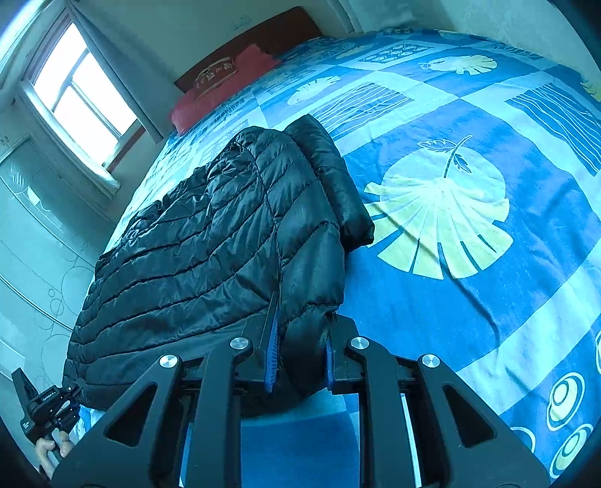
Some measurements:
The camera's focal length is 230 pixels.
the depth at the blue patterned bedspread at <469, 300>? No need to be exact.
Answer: roughly 4 in
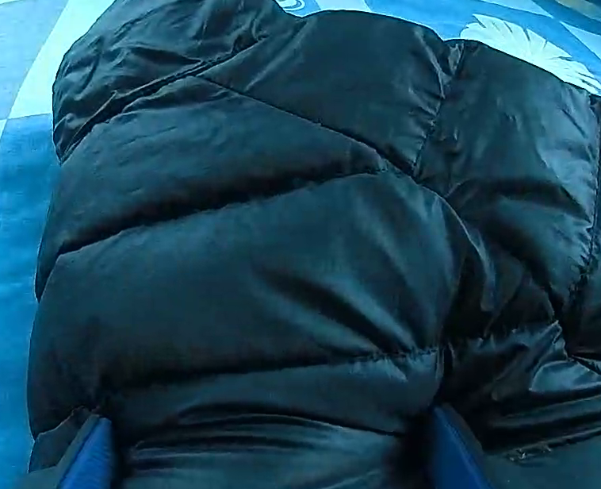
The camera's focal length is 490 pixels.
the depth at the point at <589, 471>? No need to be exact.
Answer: roughly 4 in
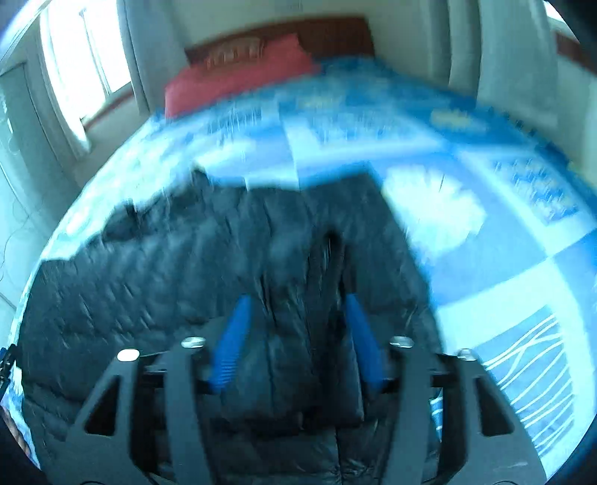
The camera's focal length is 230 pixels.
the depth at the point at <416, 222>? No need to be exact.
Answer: roughly 8 in
